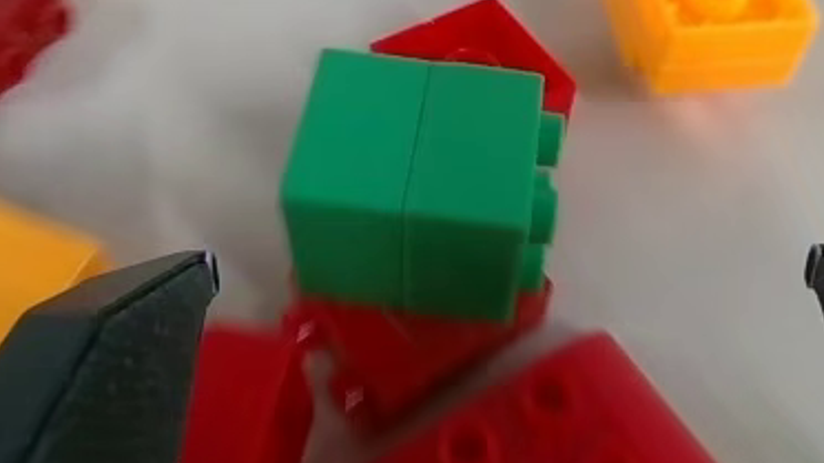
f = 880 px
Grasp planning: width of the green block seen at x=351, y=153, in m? 0.018 m
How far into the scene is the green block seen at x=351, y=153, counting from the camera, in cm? 13.2 cm
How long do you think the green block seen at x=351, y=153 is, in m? 0.040 m
